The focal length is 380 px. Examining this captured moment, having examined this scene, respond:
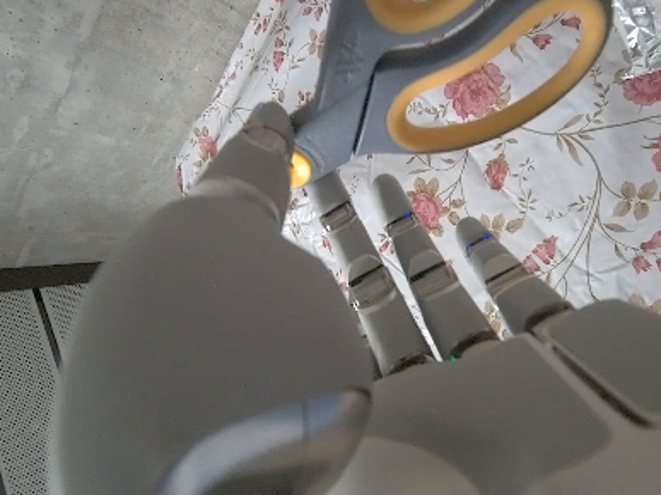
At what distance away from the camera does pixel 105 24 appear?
87.1 cm

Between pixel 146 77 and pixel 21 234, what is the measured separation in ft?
2.021

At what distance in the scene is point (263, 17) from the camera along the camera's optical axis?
878 mm

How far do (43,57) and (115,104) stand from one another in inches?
7.10

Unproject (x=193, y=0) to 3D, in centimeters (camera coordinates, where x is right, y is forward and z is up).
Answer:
(-30.8, 92.0, 51.6)

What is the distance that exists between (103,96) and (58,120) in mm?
117

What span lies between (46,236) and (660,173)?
153.7 centimetres

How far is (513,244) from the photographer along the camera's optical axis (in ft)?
1.793

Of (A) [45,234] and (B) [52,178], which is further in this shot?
(A) [45,234]

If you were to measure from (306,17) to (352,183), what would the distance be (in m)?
0.330

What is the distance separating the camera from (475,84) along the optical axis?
570 mm

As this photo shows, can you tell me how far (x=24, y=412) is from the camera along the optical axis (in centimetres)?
111.0

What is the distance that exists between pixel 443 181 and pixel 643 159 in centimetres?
25.8

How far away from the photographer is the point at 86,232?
4.424 ft

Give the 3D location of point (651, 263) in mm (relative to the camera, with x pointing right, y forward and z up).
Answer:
(393, 436, -18)

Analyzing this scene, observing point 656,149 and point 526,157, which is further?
point 526,157

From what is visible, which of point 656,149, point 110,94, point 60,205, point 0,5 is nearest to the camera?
point 656,149

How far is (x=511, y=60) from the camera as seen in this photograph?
538 mm

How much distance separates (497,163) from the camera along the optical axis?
0.559 m

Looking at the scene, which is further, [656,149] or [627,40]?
[656,149]

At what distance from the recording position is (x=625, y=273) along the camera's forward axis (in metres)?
0.452

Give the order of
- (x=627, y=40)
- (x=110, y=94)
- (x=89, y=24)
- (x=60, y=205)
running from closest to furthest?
(x=627, y=40) < (x=89, y=24) < (x=110, y=94) < (x=60, y=205)

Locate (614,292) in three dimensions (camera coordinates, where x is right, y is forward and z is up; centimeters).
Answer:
(36.5, 45.9, -5.4)
